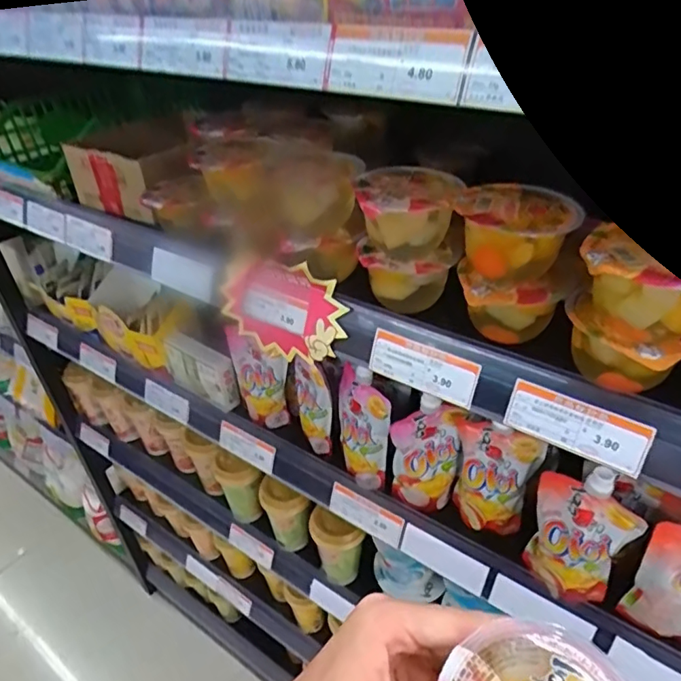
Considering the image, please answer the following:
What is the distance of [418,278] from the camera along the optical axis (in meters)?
0.435

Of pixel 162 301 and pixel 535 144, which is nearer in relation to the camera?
pixel 535 144

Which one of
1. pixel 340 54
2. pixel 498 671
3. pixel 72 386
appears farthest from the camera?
pixel 72 386

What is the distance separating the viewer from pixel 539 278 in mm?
402

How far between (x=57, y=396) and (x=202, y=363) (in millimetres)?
584

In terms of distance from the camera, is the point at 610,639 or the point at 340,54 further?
the point at 610,639

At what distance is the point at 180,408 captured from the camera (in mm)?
758

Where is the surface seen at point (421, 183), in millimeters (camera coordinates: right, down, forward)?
(66, -127, 429)

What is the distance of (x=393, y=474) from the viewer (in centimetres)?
58.7

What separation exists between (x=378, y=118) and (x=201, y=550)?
2.971 feet

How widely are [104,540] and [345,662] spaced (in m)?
1.293

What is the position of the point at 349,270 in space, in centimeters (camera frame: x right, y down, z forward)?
(0.9, -6.7, 50.9)

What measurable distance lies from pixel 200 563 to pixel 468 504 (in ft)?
2.486

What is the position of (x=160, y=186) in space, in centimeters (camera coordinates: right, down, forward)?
(-20.3, -17.3, 59.9)

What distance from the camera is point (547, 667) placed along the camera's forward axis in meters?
0.246

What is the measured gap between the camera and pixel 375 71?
32.9cm

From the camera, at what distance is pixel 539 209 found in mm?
382

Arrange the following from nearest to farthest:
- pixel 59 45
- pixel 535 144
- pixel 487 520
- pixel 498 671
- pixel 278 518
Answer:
pixel 498 671, pixel 59 45, pixel 487 520, pixel 535 144, pixel 278 518

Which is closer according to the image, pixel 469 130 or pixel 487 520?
pixel 487 520

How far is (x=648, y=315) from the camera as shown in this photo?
32.3 centimetres

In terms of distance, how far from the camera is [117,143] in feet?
2.318

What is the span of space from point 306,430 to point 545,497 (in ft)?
0.954
